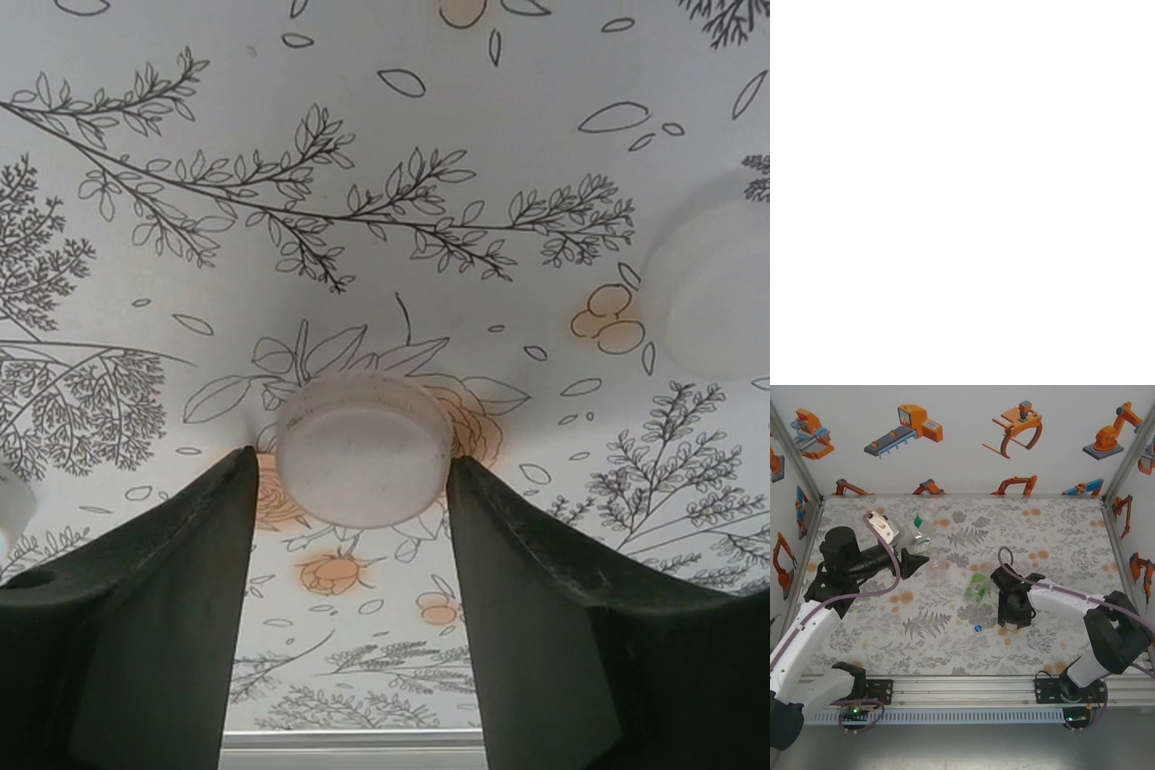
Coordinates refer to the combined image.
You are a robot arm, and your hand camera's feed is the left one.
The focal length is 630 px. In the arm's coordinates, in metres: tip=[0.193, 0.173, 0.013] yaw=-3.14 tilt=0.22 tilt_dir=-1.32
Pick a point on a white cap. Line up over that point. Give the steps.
White cap: pixel (363, 451)
Spot straight below the gripper: (350, 463)
Offset right in the image ≈ 0.004 m
Offset up in the image ≈ 0.011 m
Image right, in the arm's axes = (cos(yaw), sin(yaw)) = (cos(-3.14), sin(-3.14)) = (-1.000, -0.002)
Image up, in the arm's axes = (-sin(yaw), cos(yaw)) = (0.002, -1.000)
Move = offset right × image right + offset up × image up = 0.004 × (-1.000, -0.002) + 0.011 × (0.002, -1.000) = (-0.004, -0.011) m
Target = tip + move = (0.193, 0.173) + (-0.004, -0.011) = (0.189, 0.162) m
Distance to move = √((-0.004)² + (-0.011)²) = 0.012 m
Lined up before the move (within 0.02 m)? 0.012 < 0.02, so yes
